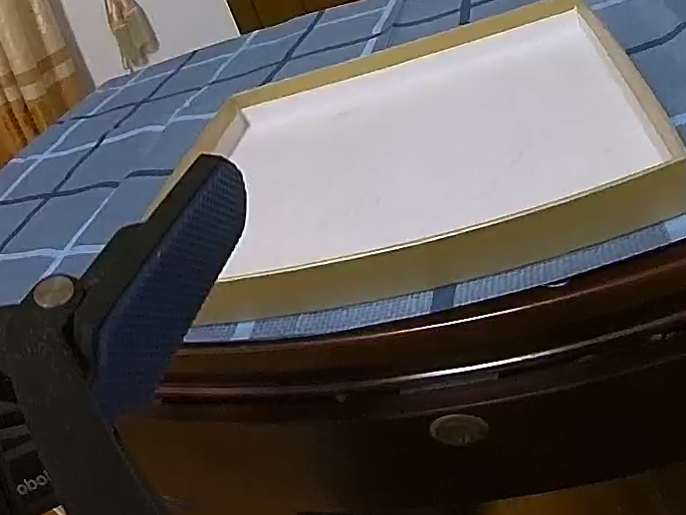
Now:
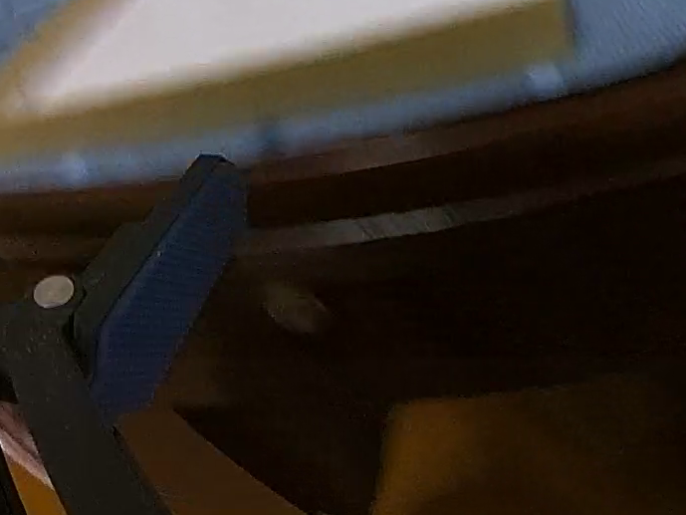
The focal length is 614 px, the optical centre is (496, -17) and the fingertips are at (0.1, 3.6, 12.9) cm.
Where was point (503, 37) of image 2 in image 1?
[640, 195]
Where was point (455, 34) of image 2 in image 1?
[600, 196]
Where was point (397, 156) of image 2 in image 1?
[554, 298]
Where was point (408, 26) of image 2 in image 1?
[560, 194]
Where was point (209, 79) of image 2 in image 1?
[380, 251]
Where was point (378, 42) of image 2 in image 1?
[536, 207]
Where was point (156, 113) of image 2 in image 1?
[328, 280]
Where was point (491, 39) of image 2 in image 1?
[630, 197]
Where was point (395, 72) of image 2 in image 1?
[548, 232]
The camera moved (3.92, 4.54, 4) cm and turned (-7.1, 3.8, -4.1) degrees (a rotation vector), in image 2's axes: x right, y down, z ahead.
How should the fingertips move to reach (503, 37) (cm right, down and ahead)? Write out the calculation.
Same point in image 1: (640, 195)
Lens distortion: too large to triangulate
Estimated depth ≈ 23.8 cm
Right of the camera = (x - centre x) * depth / focal length = (503 - 496) * 23.8 / 614 = 0.3 cm
Down from the camera = (y - centre y) * depth / focal length = (37 - (-17)) * 23.8 / 614 = 2.1 cm
From the fingertips = (right, down, depth) - fingertips = (0.3, 2.1, 23.8) - (0.1, 3.6, 12.9) = (0.2, -1.5, 10.9) cm
Between the fingers? no
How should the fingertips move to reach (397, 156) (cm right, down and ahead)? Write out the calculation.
Same point in image 1: (554, 298)
Lens distortion: too large to triangulate
Estimated depth ≈ 22.0 cm
Right of the camera ≈ -3.7 cm
Down from the camera ≈ 6.4 cm
From the fingertips = (right, down, depth) - fingertips = (-3.7, 6.4, 22.0) - (0.1, 3.6, 12.9) = (-3.8, 2.8, 9.1) cm
Between the fingers? no
